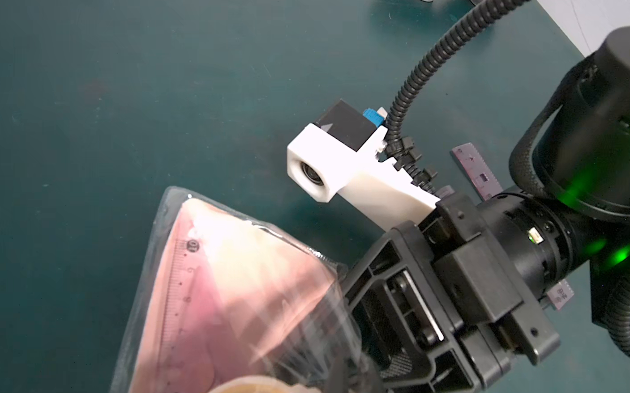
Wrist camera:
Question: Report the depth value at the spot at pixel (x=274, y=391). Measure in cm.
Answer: ~9.9 centimetres.

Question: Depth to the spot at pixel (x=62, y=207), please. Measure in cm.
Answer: ~17.7 centimetres.

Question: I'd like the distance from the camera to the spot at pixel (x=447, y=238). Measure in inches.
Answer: ~4.9 inches.

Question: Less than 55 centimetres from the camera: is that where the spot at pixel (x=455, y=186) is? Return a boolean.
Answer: True

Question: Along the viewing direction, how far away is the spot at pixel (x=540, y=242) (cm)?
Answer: ~11.9 centimetres.

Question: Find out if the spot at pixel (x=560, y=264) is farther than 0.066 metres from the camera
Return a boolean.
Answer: True

